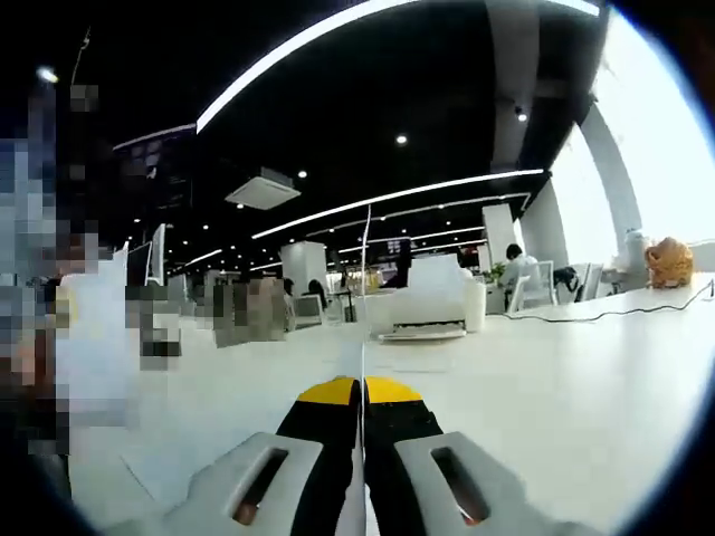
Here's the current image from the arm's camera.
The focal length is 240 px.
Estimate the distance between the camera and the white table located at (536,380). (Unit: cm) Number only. 26
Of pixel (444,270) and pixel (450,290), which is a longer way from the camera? pixel (444,270)
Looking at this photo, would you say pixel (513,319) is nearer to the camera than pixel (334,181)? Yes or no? yes
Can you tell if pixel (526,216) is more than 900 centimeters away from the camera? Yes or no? no
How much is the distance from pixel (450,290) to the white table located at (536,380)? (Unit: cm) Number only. 43
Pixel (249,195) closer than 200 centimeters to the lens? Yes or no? no
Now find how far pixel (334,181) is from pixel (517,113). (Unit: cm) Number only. 310
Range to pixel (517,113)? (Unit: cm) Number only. 182
